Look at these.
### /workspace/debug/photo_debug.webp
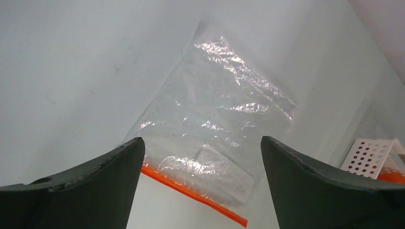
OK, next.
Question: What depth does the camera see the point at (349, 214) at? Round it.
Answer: 2 in.

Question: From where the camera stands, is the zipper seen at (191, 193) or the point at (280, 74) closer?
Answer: Pretty sure it's the zipper seen at (191, 193).

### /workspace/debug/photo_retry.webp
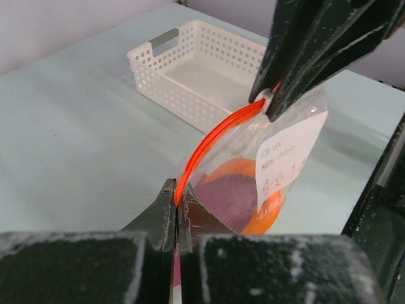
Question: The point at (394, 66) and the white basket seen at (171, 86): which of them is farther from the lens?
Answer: The point at (394, 66) is farther.

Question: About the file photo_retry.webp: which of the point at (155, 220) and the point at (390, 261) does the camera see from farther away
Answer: The point at (390, 261) is the more distant one.

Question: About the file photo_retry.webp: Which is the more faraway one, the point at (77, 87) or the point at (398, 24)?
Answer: The farther one is the point at (77, 87).

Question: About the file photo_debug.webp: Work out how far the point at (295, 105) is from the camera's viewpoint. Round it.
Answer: It's roughly 18 in from the lens.

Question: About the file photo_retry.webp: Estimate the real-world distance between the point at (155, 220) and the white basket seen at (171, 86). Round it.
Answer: Somewhere around 16 in.

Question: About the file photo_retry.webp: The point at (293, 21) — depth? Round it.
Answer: Around 6 in.

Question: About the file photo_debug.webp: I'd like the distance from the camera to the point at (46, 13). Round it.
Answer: The point at (46, 13) sits about 10 in away.

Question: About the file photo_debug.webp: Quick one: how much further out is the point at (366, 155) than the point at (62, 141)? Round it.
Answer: The gap is 9 in.

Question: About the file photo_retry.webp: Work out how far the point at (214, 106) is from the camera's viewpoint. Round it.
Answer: It's roughly 17 in from the lens.

